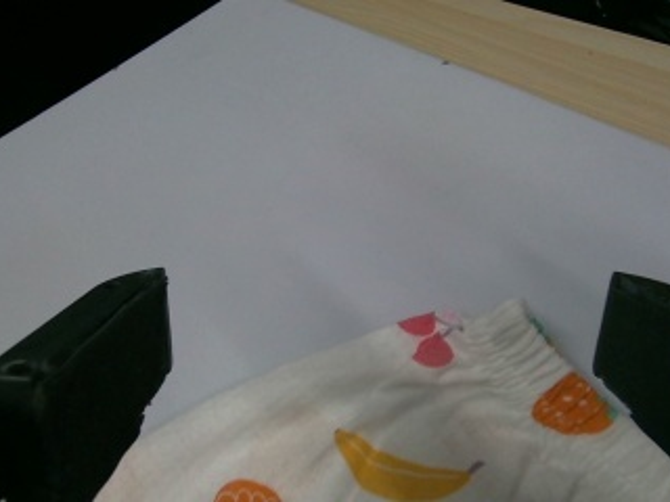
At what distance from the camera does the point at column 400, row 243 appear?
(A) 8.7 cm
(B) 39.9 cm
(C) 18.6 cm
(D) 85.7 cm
(C)
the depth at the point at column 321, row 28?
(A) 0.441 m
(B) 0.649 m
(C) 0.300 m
(C)
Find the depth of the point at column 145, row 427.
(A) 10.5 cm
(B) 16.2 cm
(B)
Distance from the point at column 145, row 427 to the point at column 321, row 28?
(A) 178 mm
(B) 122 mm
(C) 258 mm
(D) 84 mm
(C)
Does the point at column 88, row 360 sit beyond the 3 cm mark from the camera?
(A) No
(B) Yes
(B)
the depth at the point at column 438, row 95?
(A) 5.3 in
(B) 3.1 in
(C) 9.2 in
(C)
